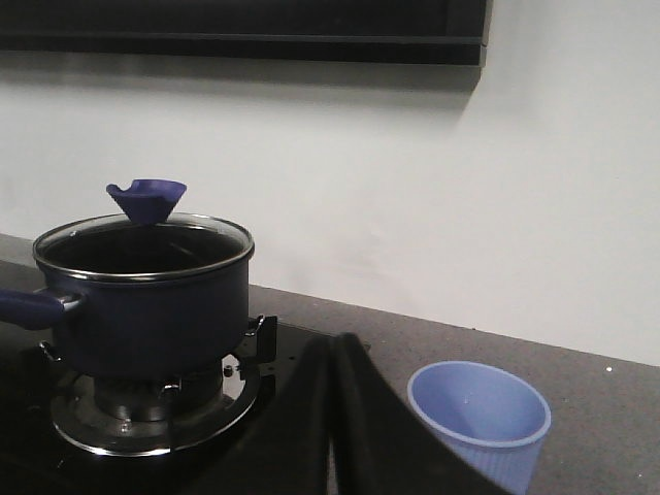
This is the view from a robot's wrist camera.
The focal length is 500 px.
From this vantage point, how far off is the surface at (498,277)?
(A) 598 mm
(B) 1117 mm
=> A
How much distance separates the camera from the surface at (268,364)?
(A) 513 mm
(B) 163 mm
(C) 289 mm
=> A
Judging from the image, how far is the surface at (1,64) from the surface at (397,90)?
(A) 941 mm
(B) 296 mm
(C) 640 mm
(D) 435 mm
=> C
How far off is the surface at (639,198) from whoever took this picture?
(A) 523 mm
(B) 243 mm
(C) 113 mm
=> A
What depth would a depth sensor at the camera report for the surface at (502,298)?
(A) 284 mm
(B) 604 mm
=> B
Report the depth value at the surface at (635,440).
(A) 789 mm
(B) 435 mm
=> B
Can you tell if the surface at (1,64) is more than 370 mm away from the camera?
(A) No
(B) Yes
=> B
